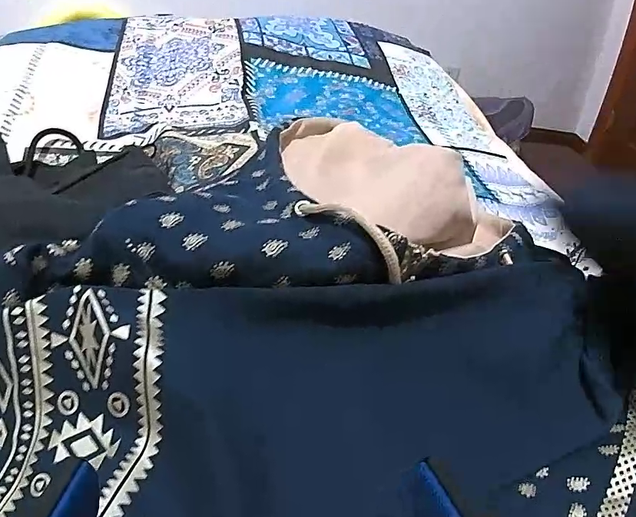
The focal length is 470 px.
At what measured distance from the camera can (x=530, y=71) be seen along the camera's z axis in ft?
5.680

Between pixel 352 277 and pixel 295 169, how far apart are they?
0.390ft

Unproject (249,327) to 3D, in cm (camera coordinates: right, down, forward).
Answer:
(-3.3, 3.3, 22.0)

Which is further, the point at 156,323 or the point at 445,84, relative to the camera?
the point at 445,84

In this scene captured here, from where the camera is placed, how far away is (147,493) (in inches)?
6.59

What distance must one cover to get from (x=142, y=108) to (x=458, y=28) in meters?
1.420

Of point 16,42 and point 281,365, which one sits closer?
point 281,365

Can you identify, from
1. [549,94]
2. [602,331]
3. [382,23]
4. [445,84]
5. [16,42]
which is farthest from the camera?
[549,94]

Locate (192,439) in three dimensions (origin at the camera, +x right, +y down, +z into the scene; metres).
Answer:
(-0.053, 0.077, 0.186)

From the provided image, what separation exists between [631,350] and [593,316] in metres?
0.033

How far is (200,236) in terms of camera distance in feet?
0.746

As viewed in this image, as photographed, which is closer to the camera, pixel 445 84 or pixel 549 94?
pixel 445 84

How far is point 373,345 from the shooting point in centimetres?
22.8

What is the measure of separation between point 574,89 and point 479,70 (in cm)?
59.7

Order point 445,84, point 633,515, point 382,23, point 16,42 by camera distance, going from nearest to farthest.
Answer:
point 633,515
point 16,42
point 445,84
point 382,23

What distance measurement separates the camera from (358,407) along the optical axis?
0.688 feet

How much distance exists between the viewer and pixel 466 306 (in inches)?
9.46

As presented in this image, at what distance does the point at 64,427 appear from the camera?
18.8 centimetres

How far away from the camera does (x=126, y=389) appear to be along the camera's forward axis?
0.191m

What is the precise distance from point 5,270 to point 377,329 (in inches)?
7.35

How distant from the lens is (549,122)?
1.959 meters

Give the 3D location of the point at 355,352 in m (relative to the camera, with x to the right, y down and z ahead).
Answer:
(0.018, 0.045, 0.224)

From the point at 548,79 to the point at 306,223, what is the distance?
201.1 centimetres
